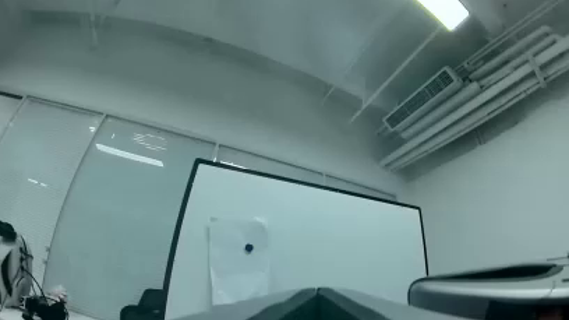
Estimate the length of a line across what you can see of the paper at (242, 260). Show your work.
True span ≈ 20.5 cm
Opposite edges: (209, 262), (269, 260)
Apparent span = √((269 - 209)² + (262 - 260)²) = 60 px
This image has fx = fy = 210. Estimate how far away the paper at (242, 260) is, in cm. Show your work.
Distance = focal length × true span / apparent span = 210 × 20.5 / 60 = 71.8 cm
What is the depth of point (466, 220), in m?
2.082
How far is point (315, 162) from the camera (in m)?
2.235
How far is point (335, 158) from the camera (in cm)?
238.4
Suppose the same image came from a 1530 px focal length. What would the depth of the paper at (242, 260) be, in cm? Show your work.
Distance = focal length × true span / apparent span = 1530 × 20.5 / 60 = 522.8 cm
